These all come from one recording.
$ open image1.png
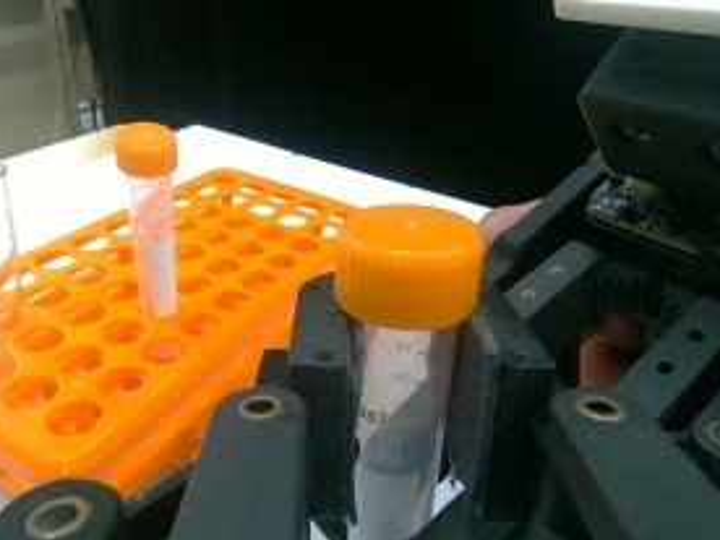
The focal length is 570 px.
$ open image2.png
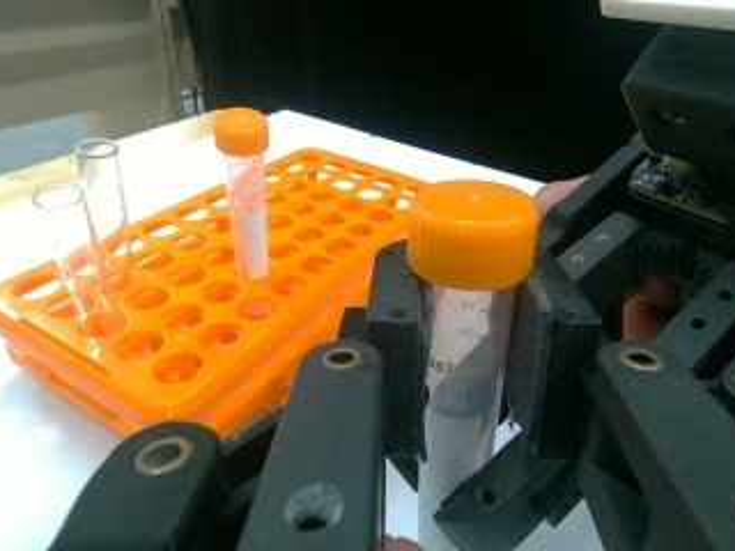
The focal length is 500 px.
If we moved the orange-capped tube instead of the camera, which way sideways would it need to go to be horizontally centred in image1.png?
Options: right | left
right
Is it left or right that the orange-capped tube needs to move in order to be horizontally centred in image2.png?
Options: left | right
right
